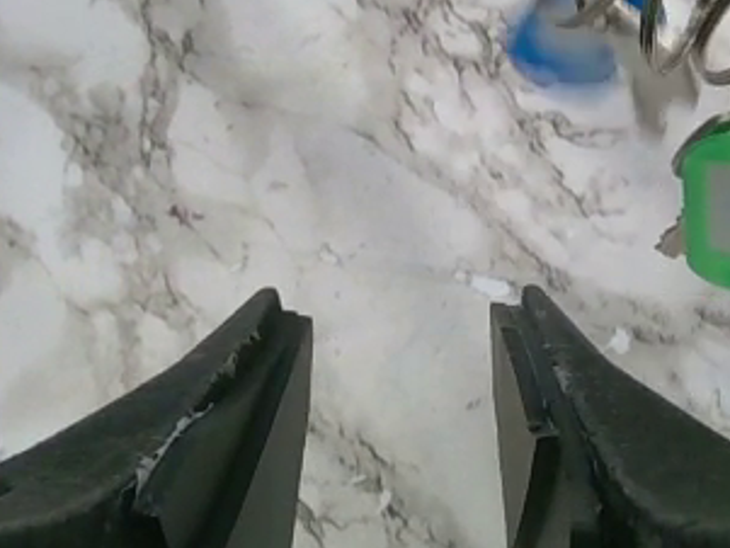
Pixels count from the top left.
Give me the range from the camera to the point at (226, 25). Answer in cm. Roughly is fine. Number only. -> 38
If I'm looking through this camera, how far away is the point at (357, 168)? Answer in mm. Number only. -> 321
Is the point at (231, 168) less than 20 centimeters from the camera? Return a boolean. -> False
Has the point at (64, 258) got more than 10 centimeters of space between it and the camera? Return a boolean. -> True
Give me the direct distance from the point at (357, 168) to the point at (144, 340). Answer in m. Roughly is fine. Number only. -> 0.09
